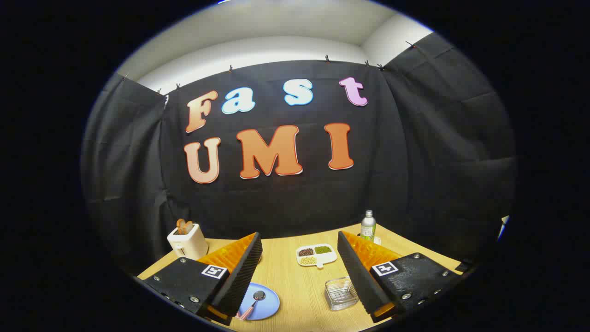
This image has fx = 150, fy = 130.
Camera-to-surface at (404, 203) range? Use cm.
roughly 82.0 cm
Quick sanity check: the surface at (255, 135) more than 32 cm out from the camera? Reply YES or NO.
YES
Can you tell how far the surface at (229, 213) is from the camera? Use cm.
roughly 78.6 cm
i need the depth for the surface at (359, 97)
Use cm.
roughly 84.0 cm
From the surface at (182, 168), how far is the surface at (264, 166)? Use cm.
roughly 56.3 cm
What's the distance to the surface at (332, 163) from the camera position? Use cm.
roughly 82.7 cm
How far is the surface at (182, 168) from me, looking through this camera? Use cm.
roughly 75.4 cm
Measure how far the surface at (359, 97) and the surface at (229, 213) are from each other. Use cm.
roughly 118.3 cm
